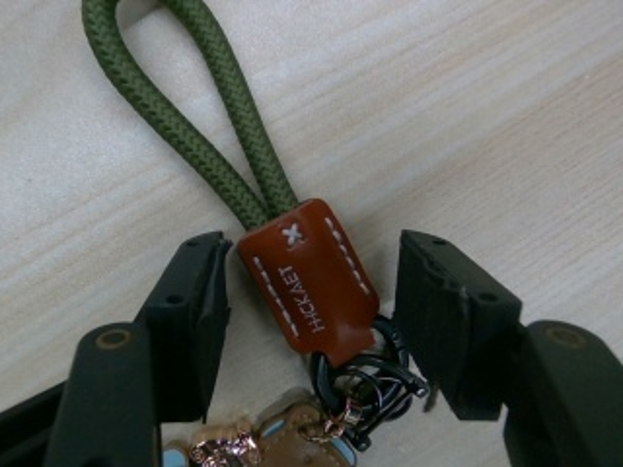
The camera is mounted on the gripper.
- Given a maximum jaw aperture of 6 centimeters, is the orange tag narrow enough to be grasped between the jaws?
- yep
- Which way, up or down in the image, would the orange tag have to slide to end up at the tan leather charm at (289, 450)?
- down
